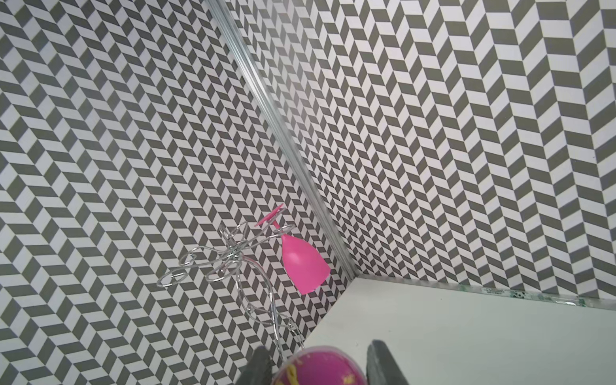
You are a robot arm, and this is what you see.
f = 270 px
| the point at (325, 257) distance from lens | 80.7 centimeters |
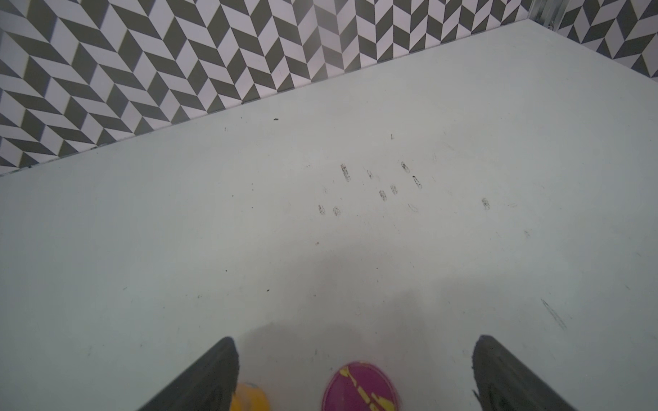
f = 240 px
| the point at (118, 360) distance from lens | 16.6 centimeters |
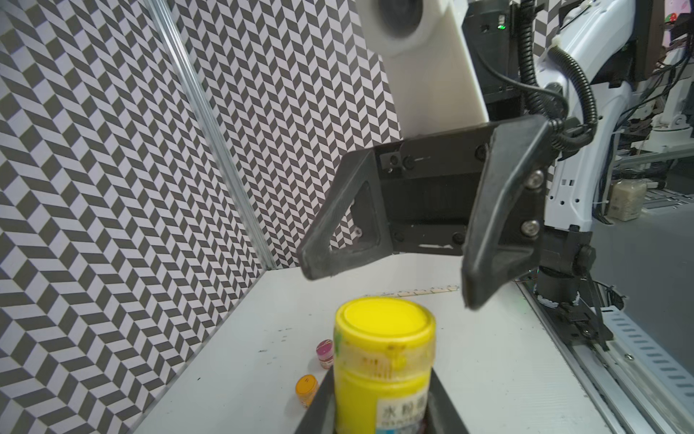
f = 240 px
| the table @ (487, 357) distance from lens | 38.8 centimeters |
